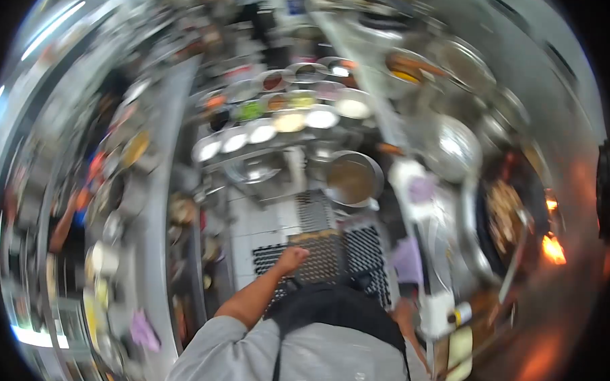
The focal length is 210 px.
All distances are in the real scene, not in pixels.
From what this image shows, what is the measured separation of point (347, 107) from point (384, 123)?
163 mm

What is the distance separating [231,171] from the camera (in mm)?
1136

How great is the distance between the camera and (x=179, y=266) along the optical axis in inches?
33.96

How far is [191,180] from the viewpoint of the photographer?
0.993m

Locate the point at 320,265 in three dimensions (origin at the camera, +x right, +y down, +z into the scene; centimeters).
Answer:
(10.4, 49.6, 130.9)

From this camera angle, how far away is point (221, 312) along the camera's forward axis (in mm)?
382

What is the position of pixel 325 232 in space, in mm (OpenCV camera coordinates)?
(138, 282, 1363)

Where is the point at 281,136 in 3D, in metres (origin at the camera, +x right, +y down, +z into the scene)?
(-0.092, -0.212, 0.798)

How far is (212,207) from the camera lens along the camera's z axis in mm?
1246

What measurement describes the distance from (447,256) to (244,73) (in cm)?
220.1

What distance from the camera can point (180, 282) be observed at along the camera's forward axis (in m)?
0.875

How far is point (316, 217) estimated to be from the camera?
1404mm

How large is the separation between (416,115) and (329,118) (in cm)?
38.8

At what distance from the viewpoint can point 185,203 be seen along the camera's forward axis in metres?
0.882

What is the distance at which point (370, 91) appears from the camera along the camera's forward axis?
0.774 m
